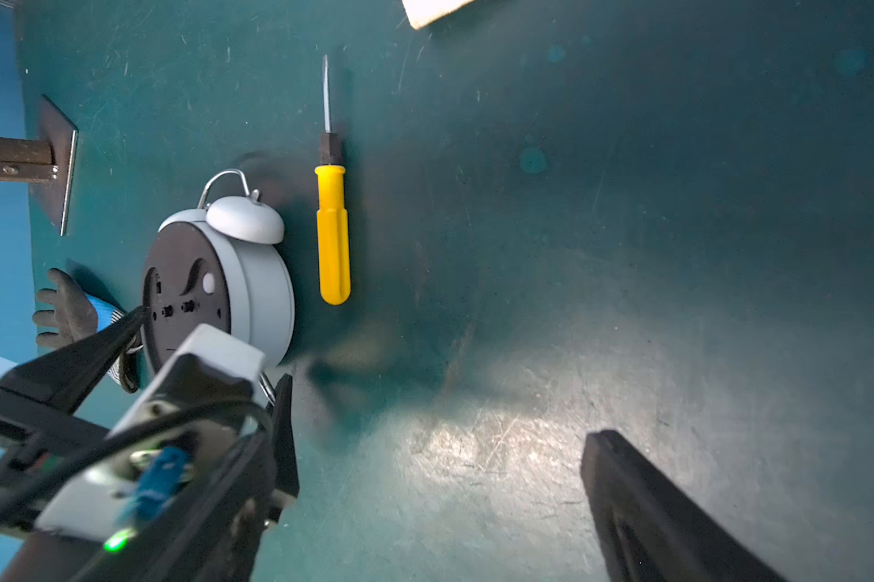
* **fingers to the alarm at column 242, row 281 forward along the gripper's pointing direction:** 13.8 cm
* **the alarm at column 242, row 281 sideways distance from gripper:** left by 11.1 cm
